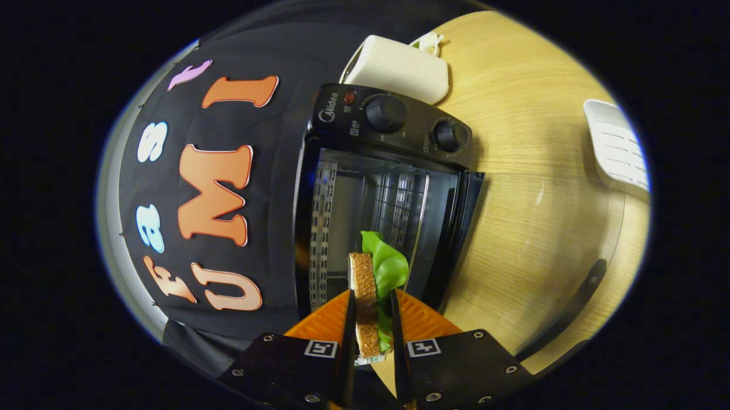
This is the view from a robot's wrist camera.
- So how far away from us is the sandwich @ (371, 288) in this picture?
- About 130 millimeters
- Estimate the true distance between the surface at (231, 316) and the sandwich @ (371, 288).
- About 977 millimeters
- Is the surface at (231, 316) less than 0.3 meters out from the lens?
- No
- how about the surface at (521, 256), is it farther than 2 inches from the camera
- Yes
